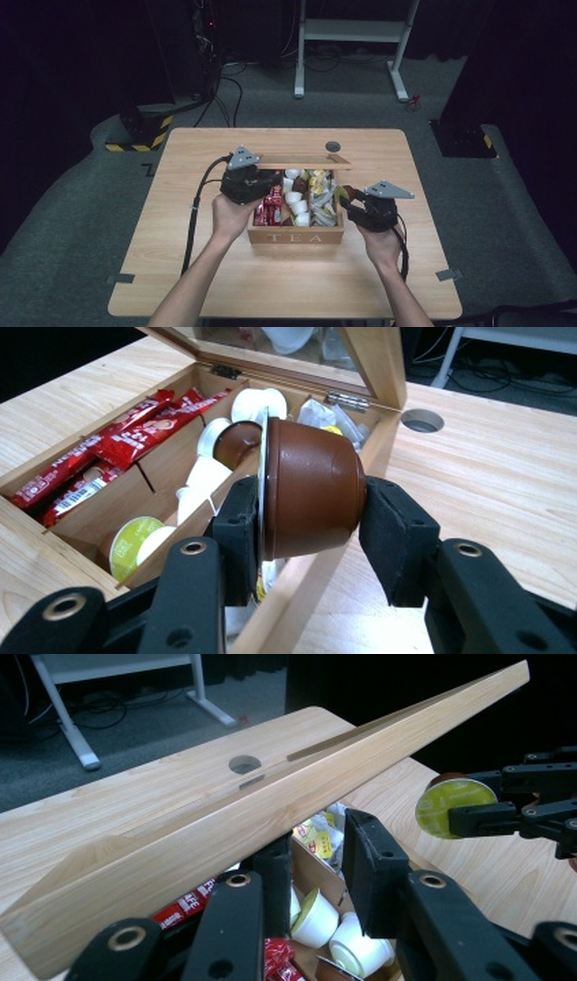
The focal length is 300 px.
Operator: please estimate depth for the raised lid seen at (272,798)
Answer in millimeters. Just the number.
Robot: 83
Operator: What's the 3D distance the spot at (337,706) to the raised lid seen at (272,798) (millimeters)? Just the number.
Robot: 1324
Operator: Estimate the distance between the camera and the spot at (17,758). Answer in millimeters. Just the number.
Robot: 1370
